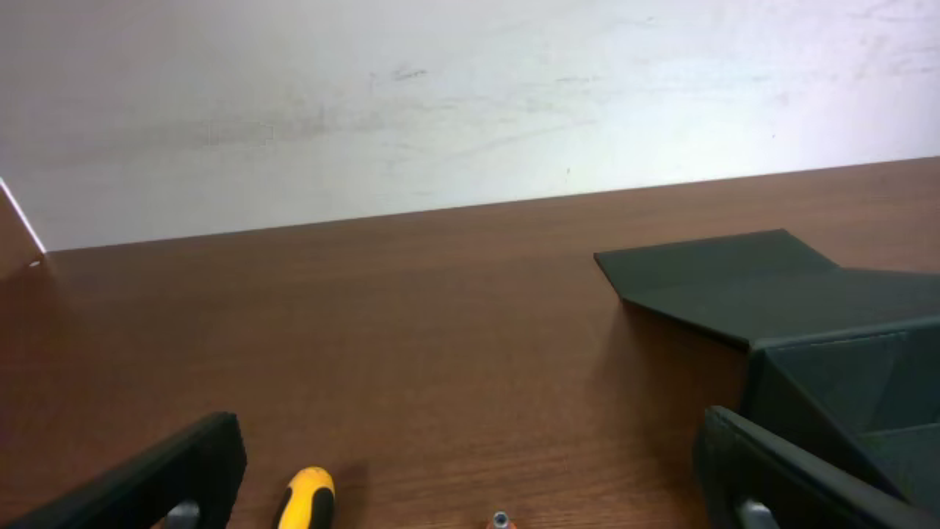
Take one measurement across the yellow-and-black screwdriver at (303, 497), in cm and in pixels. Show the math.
Actual span ~ 2.4 cm
Opposite edges: (285, 497), (334, 497)
Span in pixels = 334 - 285 = 49 px
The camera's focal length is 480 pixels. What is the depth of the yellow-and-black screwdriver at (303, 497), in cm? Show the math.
Distance = focal length * actual span / span in pixels = 480 * 2.4 / 49 = 23.5 cm
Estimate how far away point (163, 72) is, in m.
0.534
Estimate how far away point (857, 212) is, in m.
0.528
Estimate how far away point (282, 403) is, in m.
0.347
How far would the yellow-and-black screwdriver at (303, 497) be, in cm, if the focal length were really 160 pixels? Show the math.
Distance = focal length * actual span / span in pixels = 160 * 2.4 / 49 = 7.8 cm
